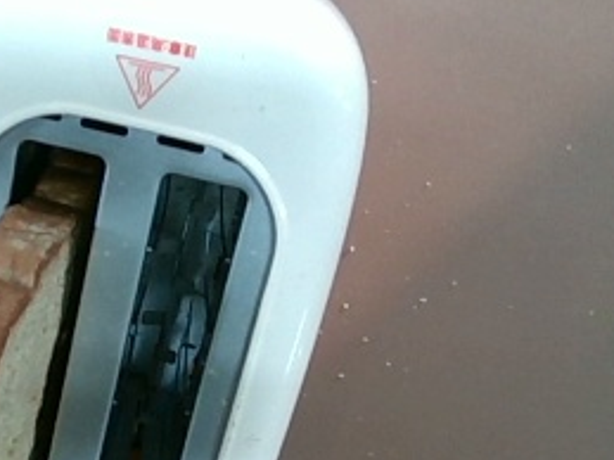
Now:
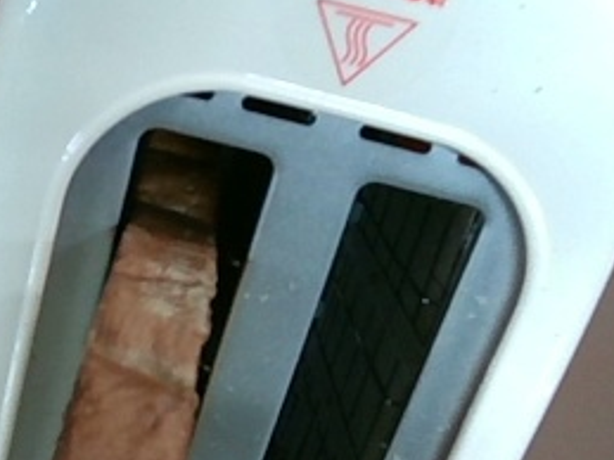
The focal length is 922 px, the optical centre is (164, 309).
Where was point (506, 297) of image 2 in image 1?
[268, 250]
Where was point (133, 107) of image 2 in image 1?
[10, 125]
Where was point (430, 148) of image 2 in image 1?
[203, 149]
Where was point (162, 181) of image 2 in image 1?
[53, 184]
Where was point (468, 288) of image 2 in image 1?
[243, 245]
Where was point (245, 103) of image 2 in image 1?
[82, 122]
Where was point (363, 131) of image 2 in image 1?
[159, 139]
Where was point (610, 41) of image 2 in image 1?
[305, 77]
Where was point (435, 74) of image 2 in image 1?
[195, 100]
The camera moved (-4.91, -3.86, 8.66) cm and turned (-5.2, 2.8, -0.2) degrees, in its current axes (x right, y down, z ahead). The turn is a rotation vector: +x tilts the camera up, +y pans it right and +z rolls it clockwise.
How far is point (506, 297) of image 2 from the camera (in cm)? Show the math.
Same point in image 1: (268, 250)
Lens distortion: small
Without the rotation = (268, 250) rotated by (5.2, -2.8, 0.2) degrees = (224, 166)
Disparity in x = 224 - 506 = -282 px
Pixels from centre = 224 - 164 = 60 px
Depth = (focal length × move right - pixels from centre × move ahead) / disparity = (922 × (-4.91) - 60 × 8.66) / (-282) = (-4527.02 - 519.6) / (-282) = -5046.62 / (-282) = 17.9 cm
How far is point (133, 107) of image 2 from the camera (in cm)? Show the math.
Same point in image 1: (10, 125)
Lens distortion: small
Without the rotation = (10, 125) rotated by (5.2, -2.8, 0.2) degrees = (-40, 33)
Disparity in x = -40 - 133 = -173 px
Pixels from centre = -40 - 164 = -204 px
Depth = (focal length × move right - pixels from centre × move ahead) / disparity = (922 × (-4.91) - (-204) × 8.66) / (-173) = (-4527.02 - (-1766.64)) / (-173) = -2760.38 / (-173) = 16.0 cm
